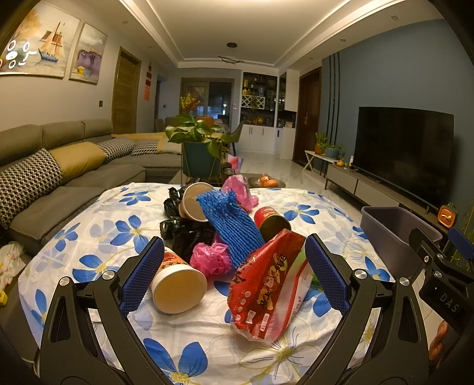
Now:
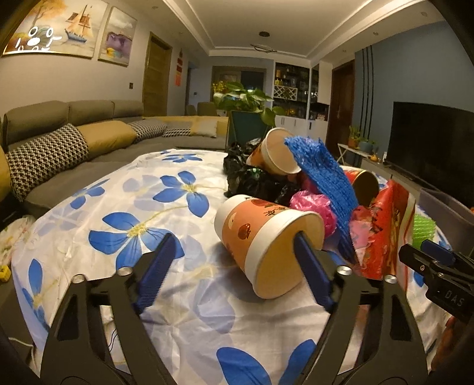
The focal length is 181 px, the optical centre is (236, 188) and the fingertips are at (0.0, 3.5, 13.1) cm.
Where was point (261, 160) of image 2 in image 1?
[183, 210]
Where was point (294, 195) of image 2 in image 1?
[196, 245]
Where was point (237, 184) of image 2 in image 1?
[166, 231]
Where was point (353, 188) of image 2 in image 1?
[260, 230]
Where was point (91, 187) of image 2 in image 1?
[68, 231]
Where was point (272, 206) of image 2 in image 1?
[167, 260]
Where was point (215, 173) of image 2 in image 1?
[157, 216]
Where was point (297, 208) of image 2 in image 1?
[190, 258]
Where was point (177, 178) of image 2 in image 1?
[127, 223]
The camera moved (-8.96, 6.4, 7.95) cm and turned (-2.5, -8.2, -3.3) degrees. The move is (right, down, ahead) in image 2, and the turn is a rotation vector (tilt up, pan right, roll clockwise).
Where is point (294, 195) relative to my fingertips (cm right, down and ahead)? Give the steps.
In image 1: (196, 245)
Lens distortion: too large to triangulate
Estimated depth ~ 19.0 cm
Right of the camera ~ 6.4 cm
Down from the camera ~ 0.7 cm
From the fingertips = (right, down, depth) - fingertips = (6.4, 0.7, 19.0) - (0.0, 3.5, 13.1) = (6.4, -2.8, 5.9) cm
Between the fingers? no
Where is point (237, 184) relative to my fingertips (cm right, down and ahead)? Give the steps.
In image 1: (166, 231)
Lens distortion: too large to triangulate
Estimated depth ~ 24.7 cm
Right of the camera = (x - centre x) * depth / focal length = (237 - 236) * 24.7 / 181 = 0.1 cm
Down from the camera = (y - centre y) * depth / focal length = (184 - 188) * 24.7 / 181 = -0.5 cm
From the fingertips = (right, down, depth) - fingertips = (0.1, -0.5, 24.7) - (0.0, 3.5, 13.1) = (0.1, -4.0, 11.6) cm
Between the fingers? no
